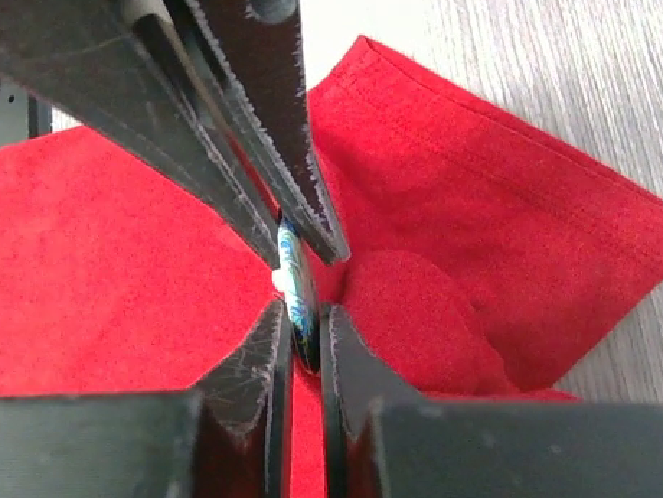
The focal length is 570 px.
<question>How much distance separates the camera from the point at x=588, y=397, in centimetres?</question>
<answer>around 24.4 cm</answer>
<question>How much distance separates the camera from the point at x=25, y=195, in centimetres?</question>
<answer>around 37.2 cm</answer>
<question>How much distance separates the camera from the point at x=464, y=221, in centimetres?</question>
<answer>around 27.0 cm</answer>
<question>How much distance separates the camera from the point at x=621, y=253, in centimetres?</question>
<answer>around 24.4 cm</answer>
